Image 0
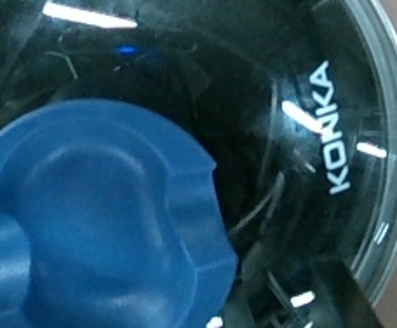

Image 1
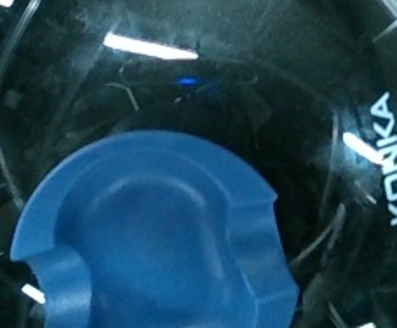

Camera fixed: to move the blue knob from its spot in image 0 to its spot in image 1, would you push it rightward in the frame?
yes
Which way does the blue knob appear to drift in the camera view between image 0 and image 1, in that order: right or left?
right
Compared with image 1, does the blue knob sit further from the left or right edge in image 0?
right
